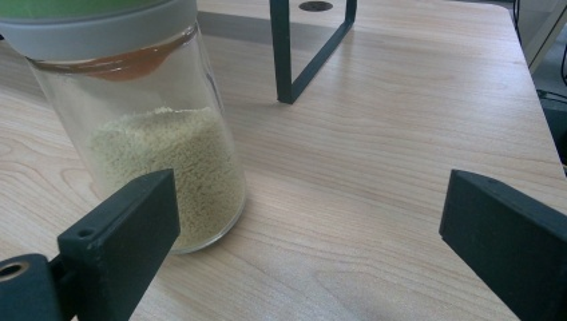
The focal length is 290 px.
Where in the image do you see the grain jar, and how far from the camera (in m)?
(157,154), 0.070 m

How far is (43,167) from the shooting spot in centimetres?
13.4

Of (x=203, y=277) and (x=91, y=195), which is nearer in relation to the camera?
(x=203, y=277)

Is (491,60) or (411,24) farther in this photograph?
(411,24)

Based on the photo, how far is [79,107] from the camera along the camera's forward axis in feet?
0.204

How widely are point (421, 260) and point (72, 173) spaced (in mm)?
148

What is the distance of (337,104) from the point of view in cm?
16.4

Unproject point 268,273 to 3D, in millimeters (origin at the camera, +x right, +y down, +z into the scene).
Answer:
(-5, 37, 94)

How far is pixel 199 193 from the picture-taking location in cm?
8.1

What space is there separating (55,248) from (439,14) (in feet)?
1.078

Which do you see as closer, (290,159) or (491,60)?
(290,159)

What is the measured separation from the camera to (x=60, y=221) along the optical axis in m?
0.112

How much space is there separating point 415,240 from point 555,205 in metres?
0.059

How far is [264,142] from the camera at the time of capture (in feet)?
0.466

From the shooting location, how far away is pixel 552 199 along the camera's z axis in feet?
0.365

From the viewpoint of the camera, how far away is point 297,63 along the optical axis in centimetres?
19.4

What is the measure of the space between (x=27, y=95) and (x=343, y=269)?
0.703 feet

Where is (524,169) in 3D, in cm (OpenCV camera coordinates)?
(10.4, 0.4, 12.4)
